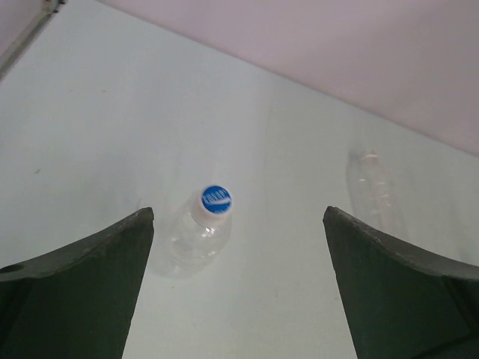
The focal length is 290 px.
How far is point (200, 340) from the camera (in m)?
0.365
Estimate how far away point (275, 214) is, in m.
0.481
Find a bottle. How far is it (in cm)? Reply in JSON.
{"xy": [200, 248], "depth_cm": 41.5}
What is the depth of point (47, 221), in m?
0.363
